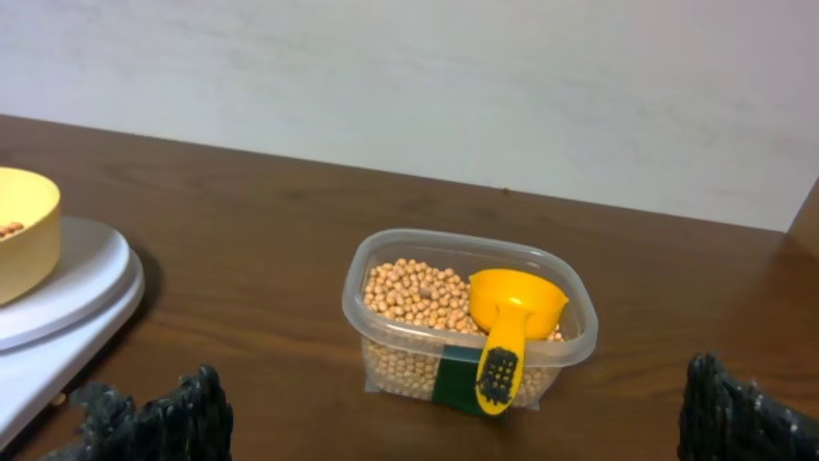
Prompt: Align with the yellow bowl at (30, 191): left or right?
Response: Should be left.

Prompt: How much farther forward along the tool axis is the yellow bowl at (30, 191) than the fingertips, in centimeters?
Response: Approximately 22 centimeters.

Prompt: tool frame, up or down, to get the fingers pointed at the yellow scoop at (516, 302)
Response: It's down.

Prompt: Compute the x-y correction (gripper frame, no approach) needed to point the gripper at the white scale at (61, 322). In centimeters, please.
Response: Move 23 centimeters left and 8 centimeters down.

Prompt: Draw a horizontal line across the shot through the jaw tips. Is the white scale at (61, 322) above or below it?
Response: The white scale at (61, 322) appears above the jaw tips in the shot.

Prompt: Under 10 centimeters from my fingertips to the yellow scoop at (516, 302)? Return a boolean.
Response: false

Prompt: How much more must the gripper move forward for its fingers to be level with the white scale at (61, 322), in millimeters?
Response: Approx. 149 millimeters.

